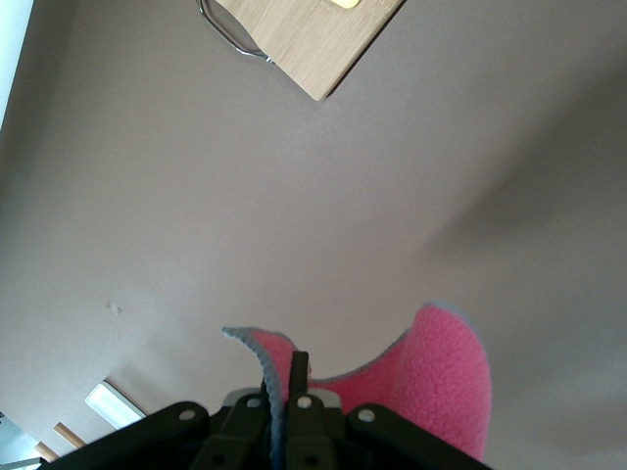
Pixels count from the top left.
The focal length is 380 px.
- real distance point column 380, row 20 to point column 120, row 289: 546 mm
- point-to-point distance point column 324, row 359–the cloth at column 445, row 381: 400 mm
